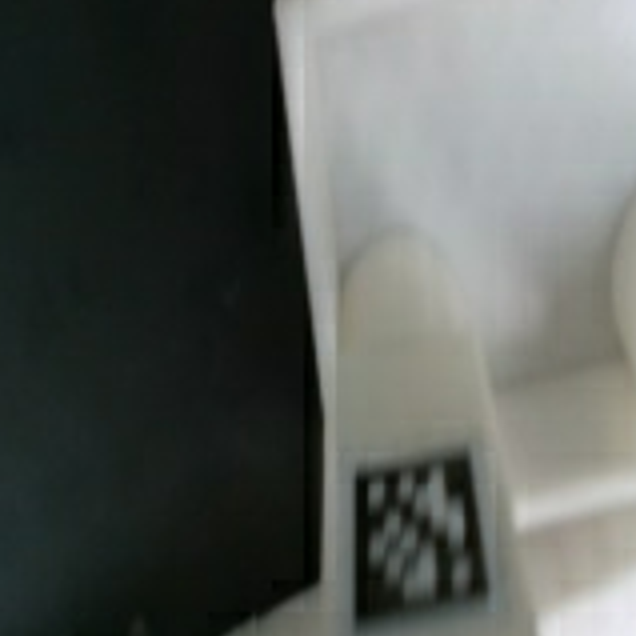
> What's the range from the camera to the spot at pixel (x=554, y=498), in cm? Use a full sentence.
The camera's distance to the spot at pixel (x=554, y=498) comes out to 13 cm.
> So how far away from us is the spot at pixel (x=222, y=574) in this picture, in cm? Use a full sentence.
The z-distance from the camera to the spot at pixel (x=222, y=574) is 18 cm.
> What depth would a depth sensor at the camera report for the spot at pixel (x=418, y=458), in cm? Use a full sentence.
The spot at pixel (x=418, y=458) sits 11 cm from the camera.
> Where along the depth axis is the spot at pixel (x=526, y=414), counting from the camera, in cm? Use a full sentence.
The spot at pixel (x=526, y=414) has a depth from the camera of 15 cm.
> Depth to the spot at pixel (x=458, y=34), please. Use cm. Use a full sentence.
The photo places the spot at pixel (x=458, y=34) at a depth of 14 cm.
> From the camera, how far is the spot at pixel (x=574, y=442), in cm? Use a full sentence.
Measured from the camera, the spot at pixel (x=574, y=442) is 14 cm away.
> Can you estimate how far the spot at pixel (x=482, y=194) is from the spot at pixel (x=458, y=34), in cm? Use a full sentence.
The real-world distance between the spot at pixel (x=458, y=34) and the spot at pixel (x=482, y=194) is approximately 2 cm.
